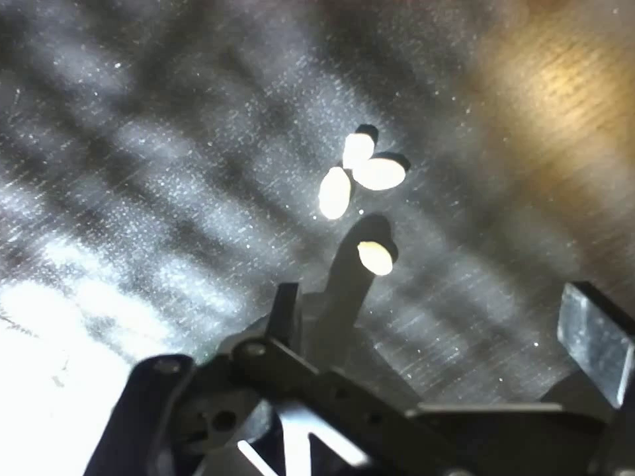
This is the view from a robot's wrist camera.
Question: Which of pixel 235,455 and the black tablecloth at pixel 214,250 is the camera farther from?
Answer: pixel 235,455

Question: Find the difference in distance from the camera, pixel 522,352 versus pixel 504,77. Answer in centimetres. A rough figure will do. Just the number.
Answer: 4

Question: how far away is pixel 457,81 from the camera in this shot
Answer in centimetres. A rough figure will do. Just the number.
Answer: 20

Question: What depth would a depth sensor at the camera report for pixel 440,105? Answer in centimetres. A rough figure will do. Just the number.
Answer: 20

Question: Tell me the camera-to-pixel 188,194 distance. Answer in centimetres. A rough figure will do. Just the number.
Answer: 22

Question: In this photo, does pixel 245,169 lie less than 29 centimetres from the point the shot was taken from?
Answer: Yep

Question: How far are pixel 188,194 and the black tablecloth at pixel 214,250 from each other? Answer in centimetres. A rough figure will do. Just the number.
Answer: 3

